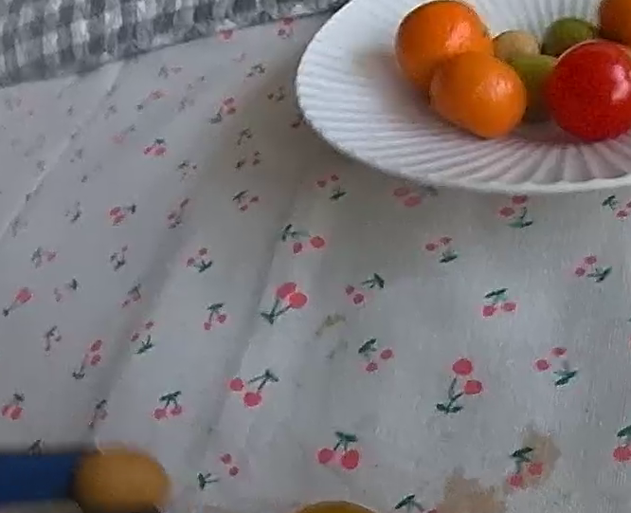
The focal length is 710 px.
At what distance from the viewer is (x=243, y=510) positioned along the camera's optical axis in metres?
0.21

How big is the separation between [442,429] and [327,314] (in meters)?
0.07

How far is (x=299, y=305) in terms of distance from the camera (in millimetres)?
259

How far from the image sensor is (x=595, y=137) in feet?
0.81

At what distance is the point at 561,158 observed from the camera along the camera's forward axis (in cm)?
23.8

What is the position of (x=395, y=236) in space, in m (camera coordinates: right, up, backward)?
(0.030, 0.008, -0.266)

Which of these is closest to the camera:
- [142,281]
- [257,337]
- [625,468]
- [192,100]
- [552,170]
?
[625,468]

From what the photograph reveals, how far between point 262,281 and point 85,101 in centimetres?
26.6

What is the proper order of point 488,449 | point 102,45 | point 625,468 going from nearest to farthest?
point 625,468, point 488,449, point 102,45

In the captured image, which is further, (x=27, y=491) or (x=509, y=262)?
(x=509, y=262)

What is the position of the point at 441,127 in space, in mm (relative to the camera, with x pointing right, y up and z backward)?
(49, 52, -277)

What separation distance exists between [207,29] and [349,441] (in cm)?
32.1

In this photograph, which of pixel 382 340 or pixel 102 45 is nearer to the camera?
pixel 382 340

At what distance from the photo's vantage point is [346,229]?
0.28m

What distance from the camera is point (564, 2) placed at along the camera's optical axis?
0.32 metres

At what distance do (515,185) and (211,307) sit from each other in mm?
128

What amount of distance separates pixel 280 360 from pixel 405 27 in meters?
0.15

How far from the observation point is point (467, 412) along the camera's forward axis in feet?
0.67

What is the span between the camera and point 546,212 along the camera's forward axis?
0.25 meters

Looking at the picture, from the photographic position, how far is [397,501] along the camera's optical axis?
19.1 cm

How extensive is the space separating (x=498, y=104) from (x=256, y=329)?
0.12 meters

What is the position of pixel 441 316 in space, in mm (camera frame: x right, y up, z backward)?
(42, -20, -233)

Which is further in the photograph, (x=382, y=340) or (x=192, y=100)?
(x=192, y=100)
